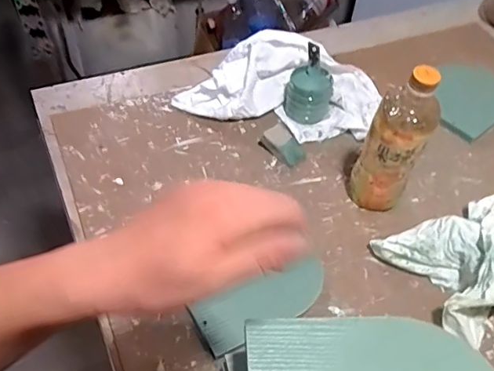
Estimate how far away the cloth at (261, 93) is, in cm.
73.8
